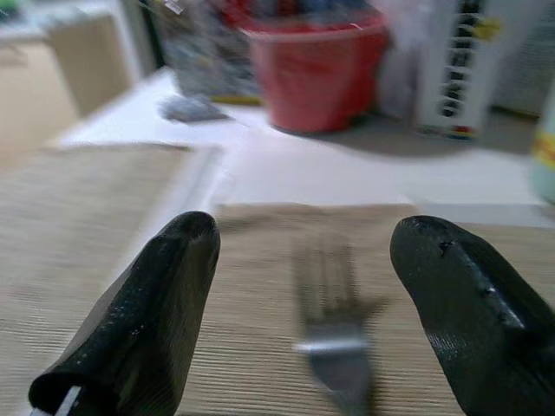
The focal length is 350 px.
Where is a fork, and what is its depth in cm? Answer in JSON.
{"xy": [334, 346], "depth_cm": 13.8}
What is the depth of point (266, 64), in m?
0.30
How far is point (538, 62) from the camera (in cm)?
26.8
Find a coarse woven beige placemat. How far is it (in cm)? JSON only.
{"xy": [247, 370], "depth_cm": 13.6}
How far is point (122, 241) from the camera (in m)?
0.21
